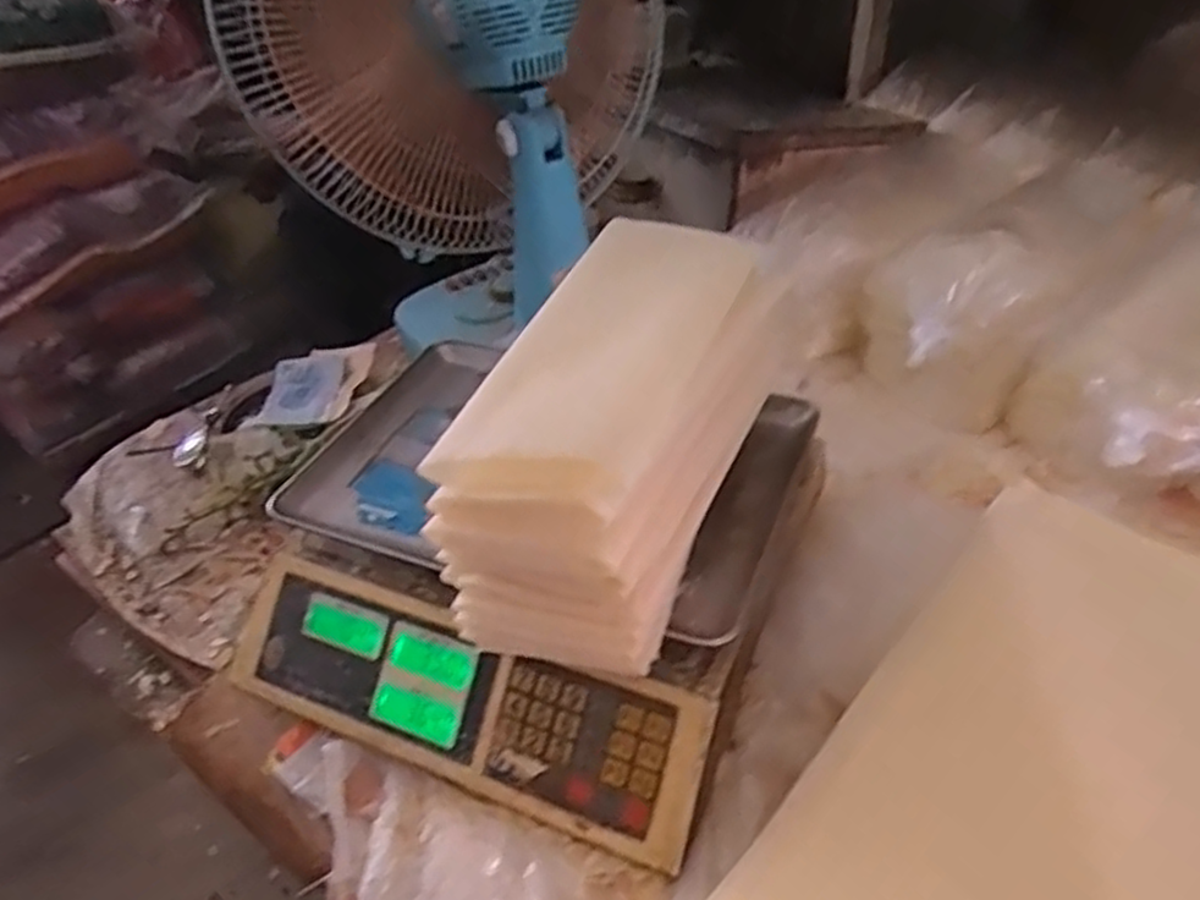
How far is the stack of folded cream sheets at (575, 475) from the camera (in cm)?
50.2
